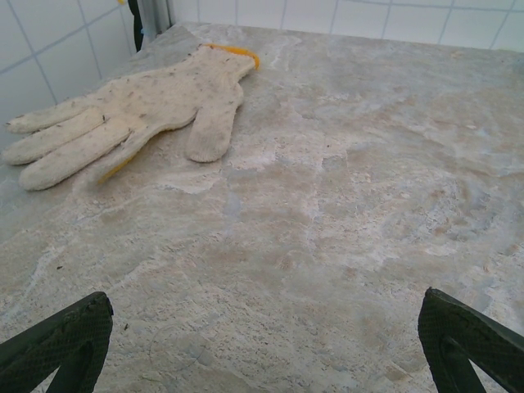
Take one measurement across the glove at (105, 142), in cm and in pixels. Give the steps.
Physical span ≈ 18.3 cm
Edges: (19, 176), (241, 89)
Apparent span = √((241 − 19)² + (176 − 89)²) = 238 px
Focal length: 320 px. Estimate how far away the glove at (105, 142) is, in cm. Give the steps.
Depth = focal length × physical span ÷ apparent span = 320 × 18.3 ÷ 238 = 24.6 cm
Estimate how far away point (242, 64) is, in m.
0.322
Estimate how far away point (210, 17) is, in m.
0.498
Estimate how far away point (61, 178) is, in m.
0.209
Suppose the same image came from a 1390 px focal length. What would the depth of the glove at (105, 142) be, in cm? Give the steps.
Depth = focal length × physical span ÷ apparent span = 1390 × 18.3 ÷ 238 = 106.9 cm
